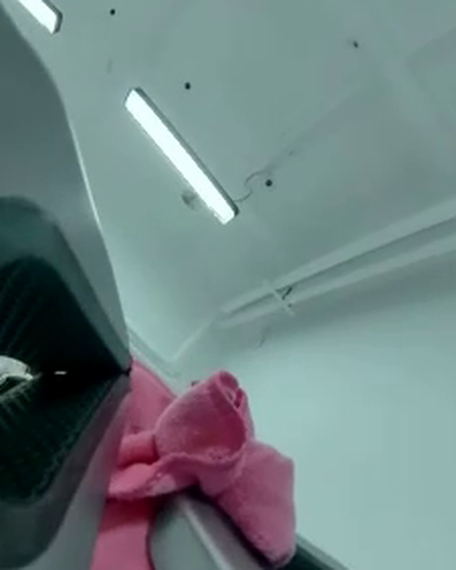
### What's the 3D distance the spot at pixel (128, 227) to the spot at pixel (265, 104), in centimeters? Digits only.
186

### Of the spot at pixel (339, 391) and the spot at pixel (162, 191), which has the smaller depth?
spot at pixel (339, 391)

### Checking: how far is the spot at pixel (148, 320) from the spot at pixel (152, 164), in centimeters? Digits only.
144

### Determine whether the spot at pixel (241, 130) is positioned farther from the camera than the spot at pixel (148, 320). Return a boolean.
False

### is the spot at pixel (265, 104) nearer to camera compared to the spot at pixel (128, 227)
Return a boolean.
True

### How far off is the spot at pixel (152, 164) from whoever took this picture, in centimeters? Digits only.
287

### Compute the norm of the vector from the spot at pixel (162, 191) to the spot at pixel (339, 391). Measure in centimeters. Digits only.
243

